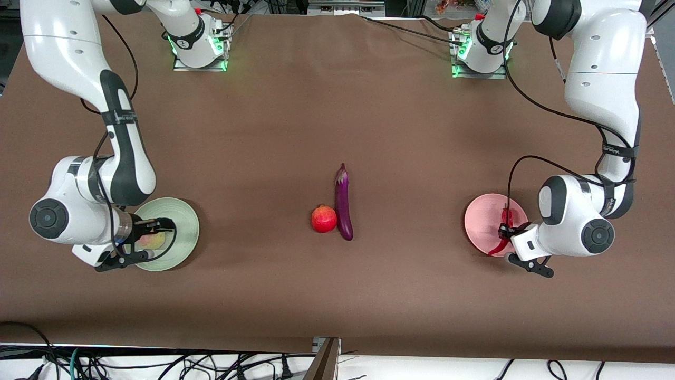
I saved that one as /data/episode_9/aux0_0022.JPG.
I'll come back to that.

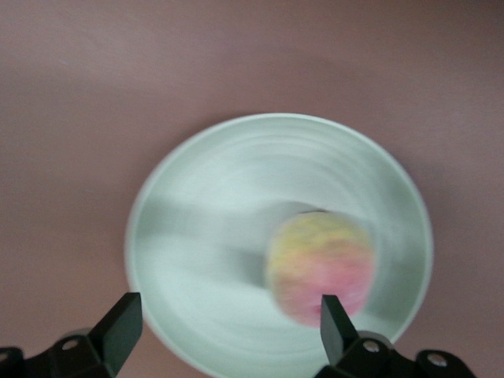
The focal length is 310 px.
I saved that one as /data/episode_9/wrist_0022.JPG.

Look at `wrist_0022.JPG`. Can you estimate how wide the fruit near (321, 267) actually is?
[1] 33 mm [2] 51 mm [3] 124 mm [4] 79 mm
[4]
